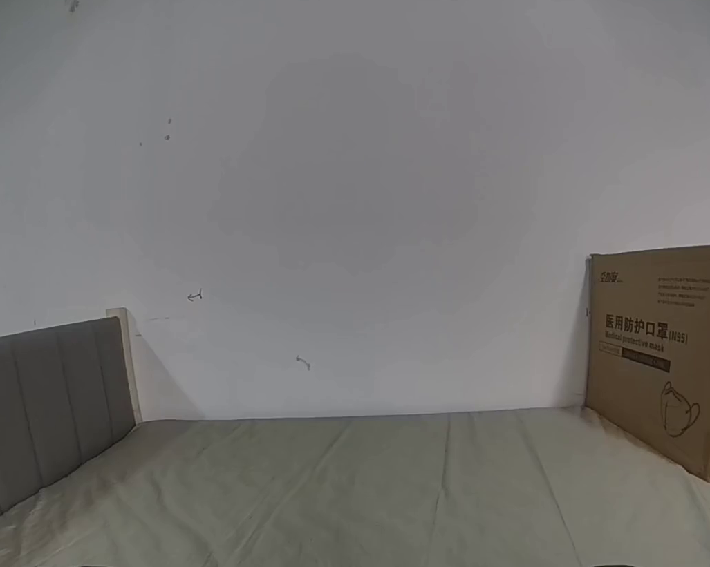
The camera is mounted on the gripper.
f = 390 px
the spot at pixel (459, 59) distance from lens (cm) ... 115
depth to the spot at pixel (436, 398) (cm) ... 114
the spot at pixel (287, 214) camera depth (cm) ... 117
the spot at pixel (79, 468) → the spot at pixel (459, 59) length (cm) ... 161
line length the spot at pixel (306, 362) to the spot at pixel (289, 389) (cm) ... 10
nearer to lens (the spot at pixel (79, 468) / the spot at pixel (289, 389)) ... spot at pixel (79, 468)
